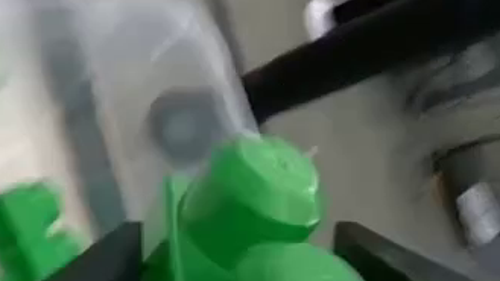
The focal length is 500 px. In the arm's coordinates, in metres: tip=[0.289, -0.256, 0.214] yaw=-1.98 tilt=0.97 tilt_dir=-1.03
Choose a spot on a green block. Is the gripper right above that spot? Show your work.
Green block: pixel (256, 269)
Where the gripper would land: (228, 251)
Error right in the image ≈ -0.018 m, ignoring height (the point only appears right of the landing spot because of the viewpoint)
Error up in the image ≈ -0.009 m
Image right, in the arm's axes = (cos(yaw), sin(yaw)) = (cos(-1.98), sin(-1.98)) = (-0.398, -0.917)
Image up, in the arm's axes = (-sin(yaw), cos(yaw)) = (0.917, -0.398)
Move = error right × image right + error up × image up = -0.018 × (-0.398, -0.917) + (-0.009) × (0.917, -0.398) = (-0.001, 0.020) m
New position = tip + move = (0.289, -0.256) + (-0.001, 0.020) = (0.288, -0.236) m
Distance to move = √((-0.001)² + 0.020²) = 0.02002 m
Lined up (within 0.02 m)? 0.02002 ≥ 0.02, so no
